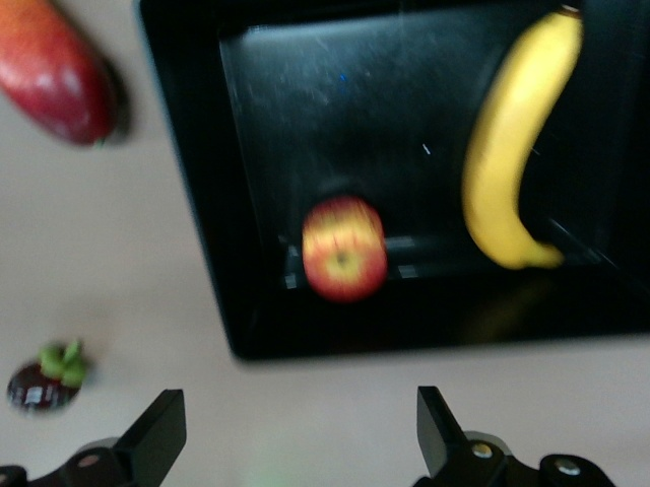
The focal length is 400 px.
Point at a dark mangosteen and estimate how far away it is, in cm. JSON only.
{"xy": [47, 377], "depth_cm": 38.1}
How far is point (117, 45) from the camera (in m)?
0.290
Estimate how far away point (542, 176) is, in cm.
31.9
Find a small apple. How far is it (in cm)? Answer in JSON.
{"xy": [344, 251], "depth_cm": 28.4}
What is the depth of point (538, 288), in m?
0.321
